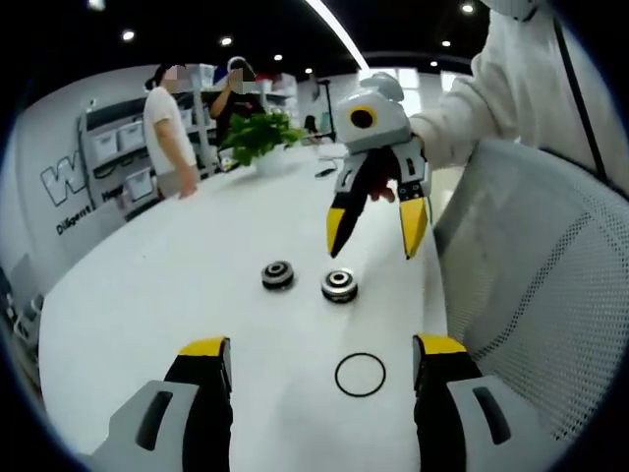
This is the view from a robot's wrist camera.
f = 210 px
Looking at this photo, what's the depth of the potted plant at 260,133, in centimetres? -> Roughly 72.5 cm
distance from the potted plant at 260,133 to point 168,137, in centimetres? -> Roughly 53.8 cm
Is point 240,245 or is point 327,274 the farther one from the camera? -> Point 240,245
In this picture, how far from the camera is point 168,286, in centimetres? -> Roughly 27.1 cm
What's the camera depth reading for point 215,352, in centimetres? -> Roughly 8.4 cm
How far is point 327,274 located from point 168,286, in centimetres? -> Roughly 26.1 cm
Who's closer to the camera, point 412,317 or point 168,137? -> Point 412,317
